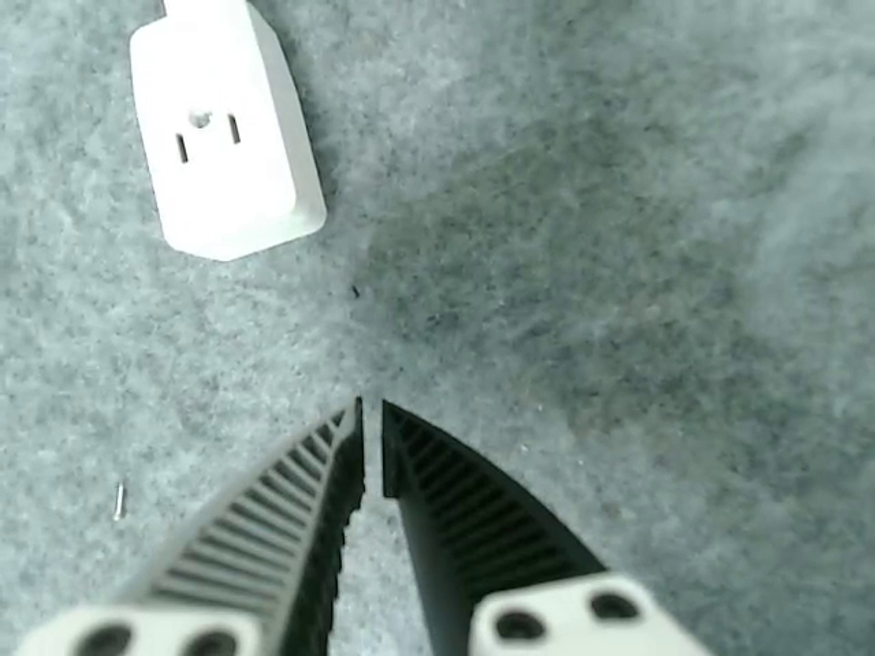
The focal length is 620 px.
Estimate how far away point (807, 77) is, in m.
0.12
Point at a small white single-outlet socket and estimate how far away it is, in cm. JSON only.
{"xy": [226, 142], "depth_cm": 12.1}
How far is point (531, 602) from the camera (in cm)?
7.4
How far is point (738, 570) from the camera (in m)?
0.13
